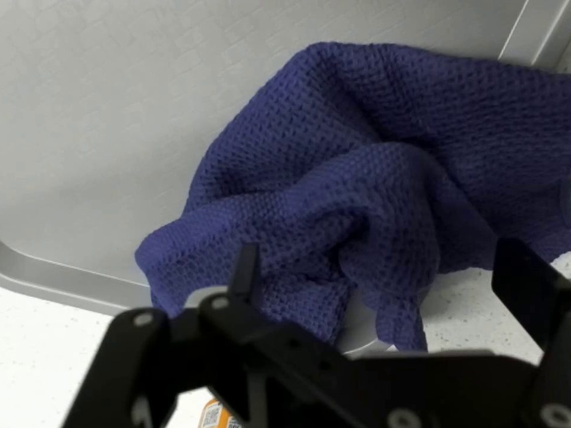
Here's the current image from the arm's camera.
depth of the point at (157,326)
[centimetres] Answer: About 10.5 centimetres from the camera.
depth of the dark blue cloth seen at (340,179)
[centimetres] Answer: About 19.7 centimetres from the camera.
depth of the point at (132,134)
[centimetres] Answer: About 24.6 centimetres from the camera.
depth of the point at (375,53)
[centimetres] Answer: About 20.3 centimetres from the camera.
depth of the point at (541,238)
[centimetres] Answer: About 25.5 centimetres from the camera.
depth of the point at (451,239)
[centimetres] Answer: About 23.3 centimetres from the camera.
